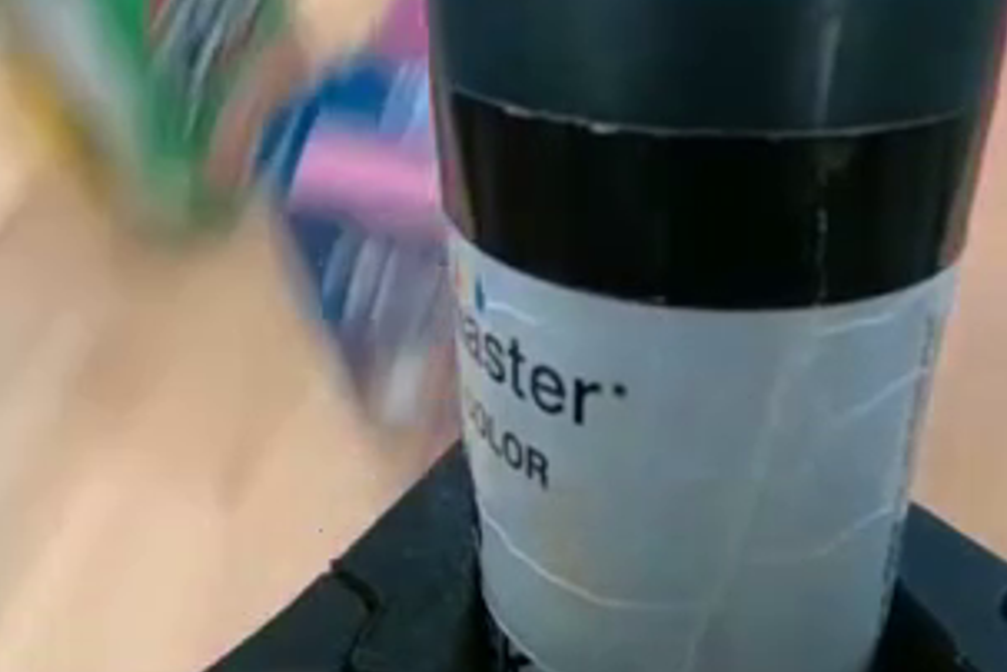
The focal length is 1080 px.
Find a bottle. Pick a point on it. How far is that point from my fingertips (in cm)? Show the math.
Where the fingertips would meet: at (644, 479), depth ≈ 11.0 cm
Bottle: at (722, 11), depth ≈ 5.1 cm
Ahead = object depth - fingertip depth = 5.1 - 11.0 = -5.9 cm
Right of the fingertips ≈ -0.2 cm
Down from the fingertips ≈ -3.2 cm
Distance = sqrt(ahead^2 + right^2 + down^2) = sqrt((-5.9)^2 + (-0.2)^2 + (-3.2)^2) = 6.7 cm
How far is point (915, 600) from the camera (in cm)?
7.1
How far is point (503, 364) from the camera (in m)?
0.065
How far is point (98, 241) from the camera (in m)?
0.377
